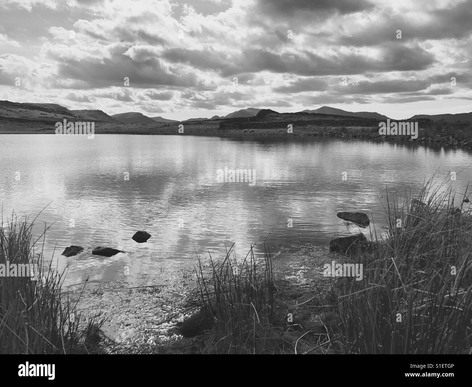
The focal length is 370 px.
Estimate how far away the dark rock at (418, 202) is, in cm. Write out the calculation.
Endpoints: (411, 200), (425, 205)
True size ≈ 35.2 cm
Size in pixels = √((425 - 411)² + (205 - 200)²) = 15 px
Distance from the camera = focal length · true size / size in pixels = 370 · 35.2 / 15 = 868.3 cm
